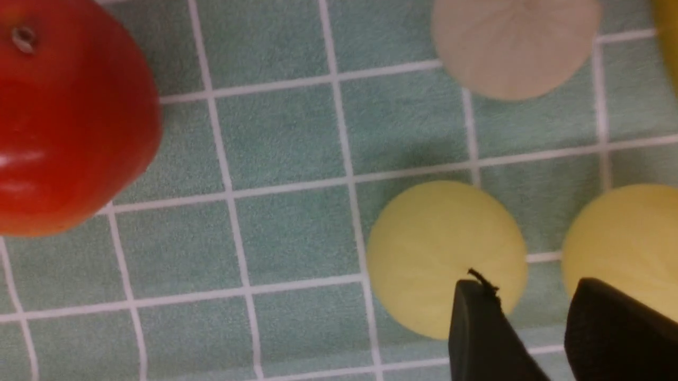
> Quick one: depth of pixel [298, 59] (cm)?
18.1 centimetres.
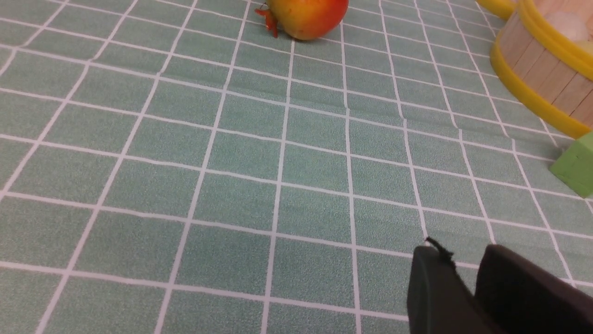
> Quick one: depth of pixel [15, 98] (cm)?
27.0 centimetres.
